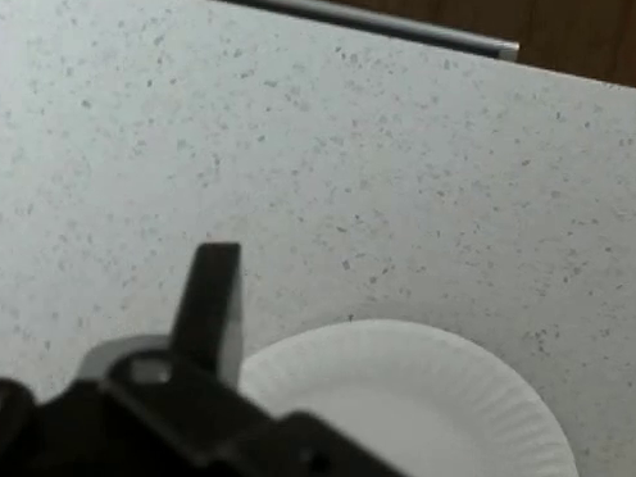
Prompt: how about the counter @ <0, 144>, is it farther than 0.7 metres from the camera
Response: no

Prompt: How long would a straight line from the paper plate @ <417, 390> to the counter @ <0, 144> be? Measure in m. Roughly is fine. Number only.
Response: 0.24

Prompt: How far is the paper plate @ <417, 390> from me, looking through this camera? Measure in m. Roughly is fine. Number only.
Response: 0.49

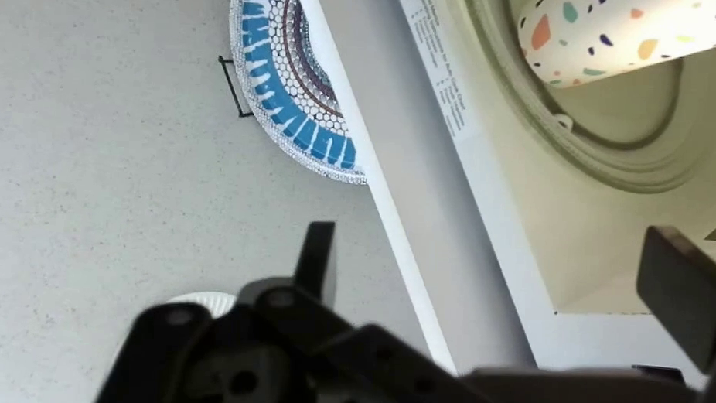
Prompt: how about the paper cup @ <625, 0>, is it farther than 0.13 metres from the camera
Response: yes

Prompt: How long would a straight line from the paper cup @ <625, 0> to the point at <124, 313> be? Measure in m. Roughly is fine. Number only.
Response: 0.67

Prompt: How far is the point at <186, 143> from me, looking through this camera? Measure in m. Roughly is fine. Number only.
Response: 0.81

